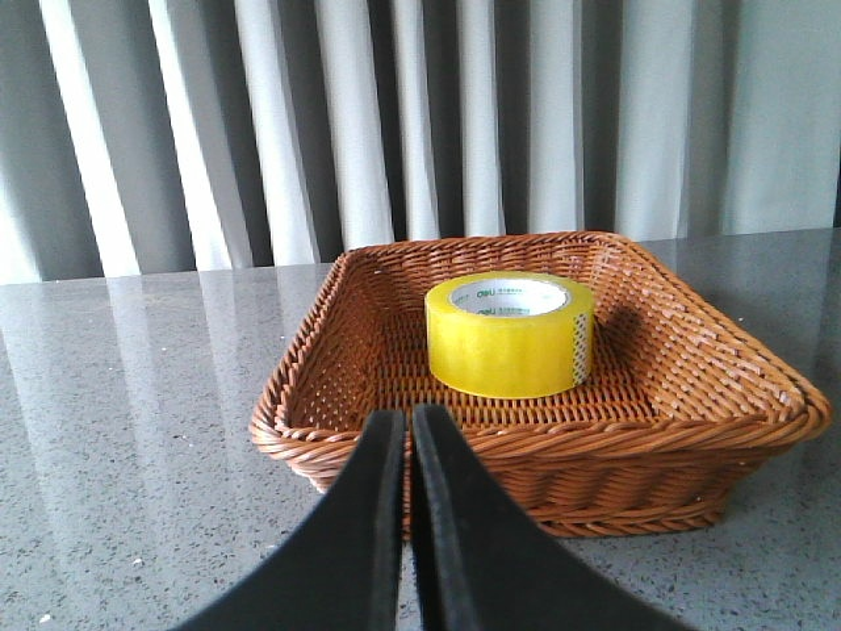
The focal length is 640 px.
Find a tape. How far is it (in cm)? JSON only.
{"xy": [509, 334], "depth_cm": 38.5}
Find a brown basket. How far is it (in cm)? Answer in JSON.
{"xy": [685, 406], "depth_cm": 35.1}
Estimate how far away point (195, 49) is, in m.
0.708
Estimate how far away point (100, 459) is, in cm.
38.9
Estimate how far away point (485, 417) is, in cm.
38.6
